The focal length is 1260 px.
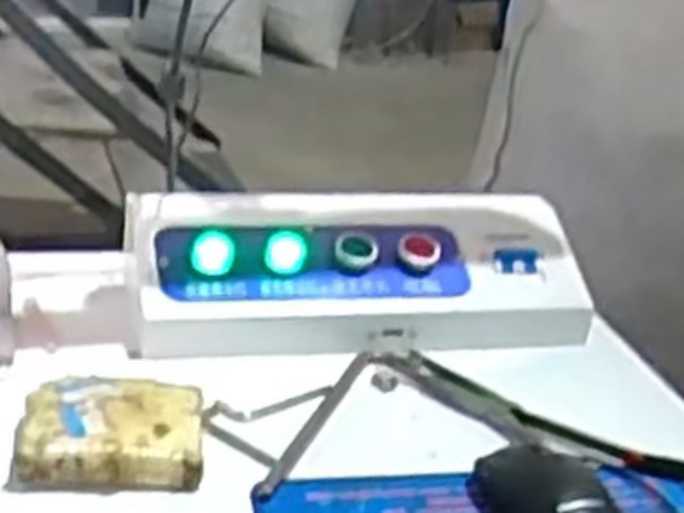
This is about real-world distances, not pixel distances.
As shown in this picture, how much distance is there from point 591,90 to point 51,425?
734 millimetres

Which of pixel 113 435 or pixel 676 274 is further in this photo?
pixel 676 274

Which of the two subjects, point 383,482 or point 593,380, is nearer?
point 383,482

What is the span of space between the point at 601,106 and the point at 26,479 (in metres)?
0.753

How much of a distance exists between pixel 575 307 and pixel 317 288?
18.0cm

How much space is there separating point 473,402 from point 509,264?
138 millimetres

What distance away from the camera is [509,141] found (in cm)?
137.0

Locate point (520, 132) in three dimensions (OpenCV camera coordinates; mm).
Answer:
(190, -132, 1345)

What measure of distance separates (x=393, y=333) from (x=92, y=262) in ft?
0.778

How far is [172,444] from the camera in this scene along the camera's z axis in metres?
0.677

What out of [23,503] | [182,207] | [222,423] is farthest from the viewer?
[182,207]

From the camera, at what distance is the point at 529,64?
51.54 inches

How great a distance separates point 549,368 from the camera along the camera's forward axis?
887 millimetres

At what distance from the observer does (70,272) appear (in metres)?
0.911

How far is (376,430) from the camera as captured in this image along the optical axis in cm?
74.8

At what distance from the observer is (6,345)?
786 mm

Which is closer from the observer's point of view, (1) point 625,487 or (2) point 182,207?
(1) point 625,487

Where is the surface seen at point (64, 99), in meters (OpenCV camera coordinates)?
(-0.462, -0.261, 2.112)

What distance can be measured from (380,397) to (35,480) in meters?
0.223

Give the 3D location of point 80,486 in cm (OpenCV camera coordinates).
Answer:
(-13.7, 12.1, 66.2)

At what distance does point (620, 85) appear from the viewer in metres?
1.203

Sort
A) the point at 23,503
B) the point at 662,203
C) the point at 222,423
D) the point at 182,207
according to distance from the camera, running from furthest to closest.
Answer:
the point at 662,203
the point at 182,207
the point at 222,423
the point at 23,503

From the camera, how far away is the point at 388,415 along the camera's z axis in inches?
30.22
